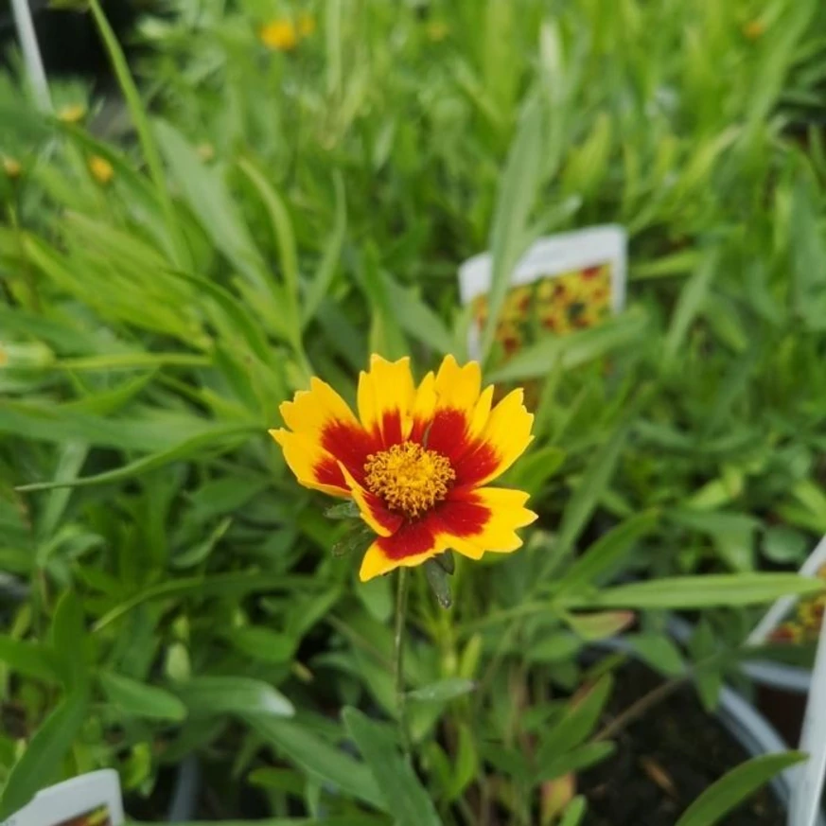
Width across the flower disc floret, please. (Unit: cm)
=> 1.4 centimetres
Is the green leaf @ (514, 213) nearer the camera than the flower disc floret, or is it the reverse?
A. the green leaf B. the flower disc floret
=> B.
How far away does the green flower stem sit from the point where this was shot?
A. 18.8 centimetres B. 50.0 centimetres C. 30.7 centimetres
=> C.
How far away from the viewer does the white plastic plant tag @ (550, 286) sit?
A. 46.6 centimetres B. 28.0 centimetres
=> A.
